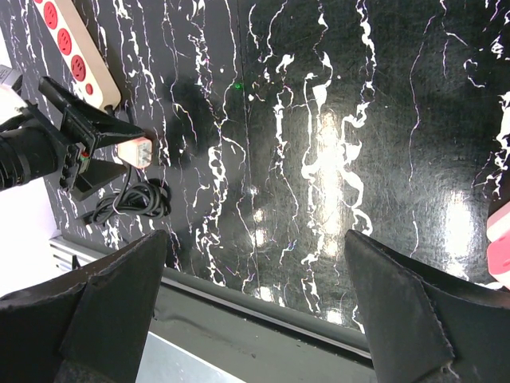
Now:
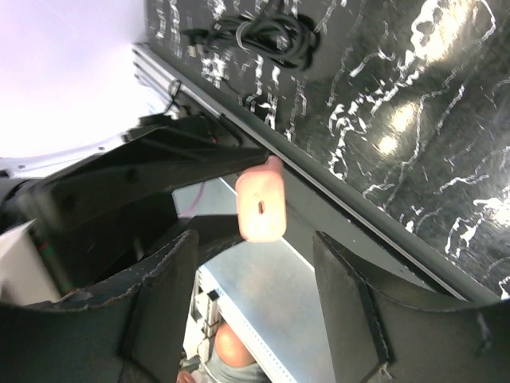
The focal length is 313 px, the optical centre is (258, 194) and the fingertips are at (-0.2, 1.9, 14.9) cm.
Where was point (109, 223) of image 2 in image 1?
out of view
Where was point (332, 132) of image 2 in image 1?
[202, 251]
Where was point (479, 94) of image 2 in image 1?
[261, 190]
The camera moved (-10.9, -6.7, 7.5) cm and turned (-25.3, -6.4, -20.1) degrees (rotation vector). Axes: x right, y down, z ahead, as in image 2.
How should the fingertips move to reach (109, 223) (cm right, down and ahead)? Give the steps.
Same point in image 1: out of view, so can't triangulate
Depth ≈ 17.9 cm
Right of the camera = (x - centre x) * depth / focal length = (109 - 258) * 17.9 / 313 = -8.5 cm
Down from the camera = (y - centre y) * depth / focal length = (223 - 194) * 17.9 / 313 = 1.7 cm
Offset = (right, down, depth) - fingertips = (-8.5, 1.7, 17.9) - (-0.2, 1.9, 14.9) = (-8.3, -0.2, 3.0) cm
Is that point where the fingertips would close? no
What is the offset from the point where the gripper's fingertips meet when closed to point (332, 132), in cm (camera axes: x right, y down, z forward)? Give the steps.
Same point in image 1: (202, 251)
Lens distortion: small
Without the rotation = (202, 251) rotated by (25.3, 6.4, 20.1) degrees = (245, 96)
Parallax in x = 245 - 332 = -87 px
Pixels from centre = 245 - 258 = -13 px
Depth = (focal length * move right - pixels from centre * move ahead) / parallax = (313 * (-10.9) - (-13) * 7.5) / (-87) = (-3411.7 - (-97.5)) / (-87) = -3314.2 / (-87) = 38.1 cm
Right of the camera = (x - centre x) * depth / focal length = (332 - 258) * 38.1 / 313 = 9.0 cm
Down from the camera = (y - centre y) * depth / focal length = (132 - 194) * 38.1 / 313 = -7.5 cm
Offset = (right, down, depth) - fingertips = (9.0, -7.5, 38.1) - (-0.2, 1.9, 14.9) = (9.2, -9.4, 23.2) cm
Is that point where the fingertips would close? no
